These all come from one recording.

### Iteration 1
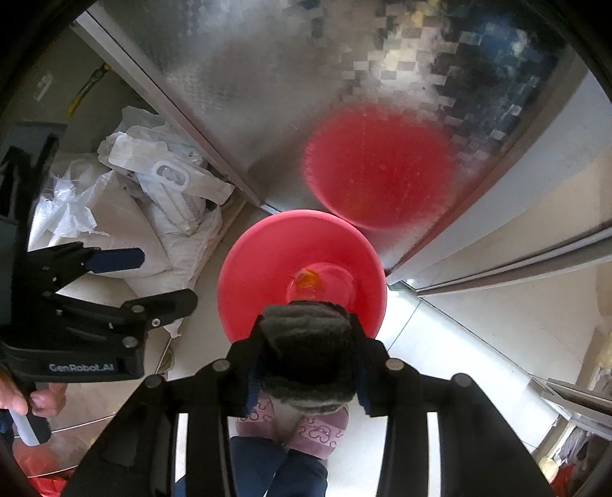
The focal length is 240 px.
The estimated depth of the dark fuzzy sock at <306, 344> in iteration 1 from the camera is 9 centimeters.
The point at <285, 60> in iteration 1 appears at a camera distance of 8 centimeters.

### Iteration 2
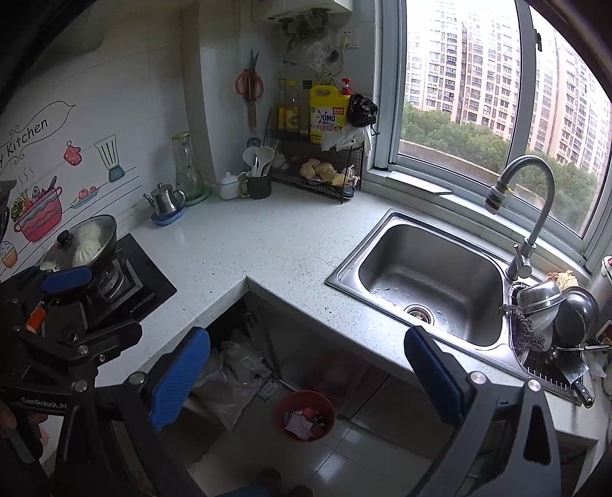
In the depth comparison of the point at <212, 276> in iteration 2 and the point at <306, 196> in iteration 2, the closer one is the point at <212, 276> in iteration 2.
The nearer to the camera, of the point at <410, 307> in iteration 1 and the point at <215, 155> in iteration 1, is the point at <215, 155> in iteration 1.
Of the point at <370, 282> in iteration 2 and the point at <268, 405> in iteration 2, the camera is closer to the point at <370, 282> in iteration 2.
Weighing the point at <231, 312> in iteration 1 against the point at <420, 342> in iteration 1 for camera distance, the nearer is the point at <231, 312> in iteration 1.
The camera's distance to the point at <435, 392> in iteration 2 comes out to 7 centimeters.
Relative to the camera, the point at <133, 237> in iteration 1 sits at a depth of 31 centimeters.
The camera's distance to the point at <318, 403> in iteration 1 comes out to 8 centimeters.
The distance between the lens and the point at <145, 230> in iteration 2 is 64 centimeters.
